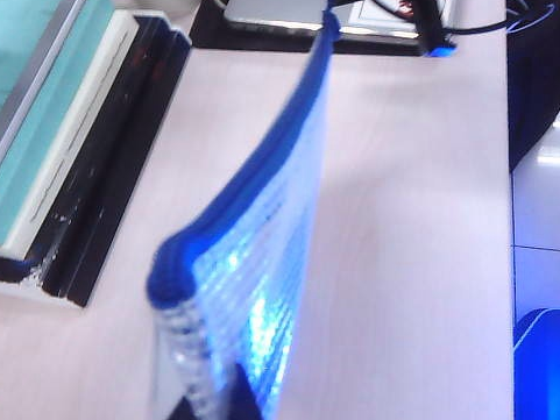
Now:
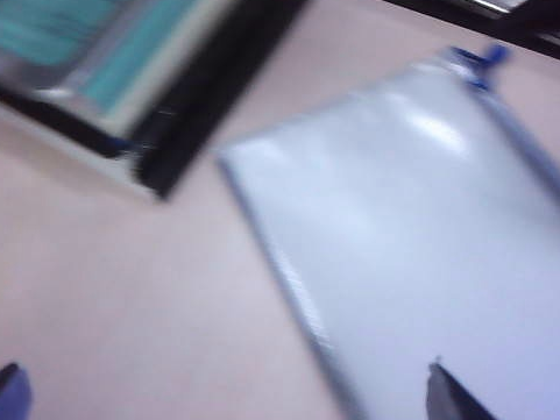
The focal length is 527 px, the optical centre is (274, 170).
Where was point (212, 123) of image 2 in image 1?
[117, 214]
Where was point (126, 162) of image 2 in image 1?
[37, 280]
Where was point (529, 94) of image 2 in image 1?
[396, 99]
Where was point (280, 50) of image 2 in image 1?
[166, 126]
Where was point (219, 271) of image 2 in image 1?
[159, 355]
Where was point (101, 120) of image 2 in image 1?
out of view
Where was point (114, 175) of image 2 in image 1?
[31, 295]
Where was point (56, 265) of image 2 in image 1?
out of view
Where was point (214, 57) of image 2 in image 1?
[100, 153]
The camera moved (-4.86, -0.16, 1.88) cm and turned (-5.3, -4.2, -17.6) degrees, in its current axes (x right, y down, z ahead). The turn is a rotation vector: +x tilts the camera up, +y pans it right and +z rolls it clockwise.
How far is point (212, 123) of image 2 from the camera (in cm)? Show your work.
Match in image 1: (117, 214)
Lens distortion: small
Corrected for the turn = (117, 214) rotated by (5.3, 4.2, 17.6) degrees = (159, 123)
Shift in x = 159 - 212 = -53 px
Pixels from centre = 159 - 274 = -115 px
Depth = (focal length * move right - pixels from centre * move ahead) / shift = (527 * (-4.86) - (-115) * 1.88) / (-53) = (-2561.22 - (-216.2)) / (-53) = -2345.02 / (-53) = 44.2 cm
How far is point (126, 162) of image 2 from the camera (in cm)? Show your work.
Match in image 1: (37, 280)
Lens distortion: small
Corrected for the turn = (37, 280) rotated by (5.3, 4.2, 17.6) degrees = (70, 160)
Shift in x = 70 - 126 = -56 px
Pixels from centre = 70 - 274 = -204 px
Depth = (focal length * move right - pixels from centre * move ahead) / shift = (527 * (-4.86) - (-204) * 1.88) / (-56) = (-2561.22 - (-383.52)) / (-56) = -2177.7 / (-56) = 38.9 cm
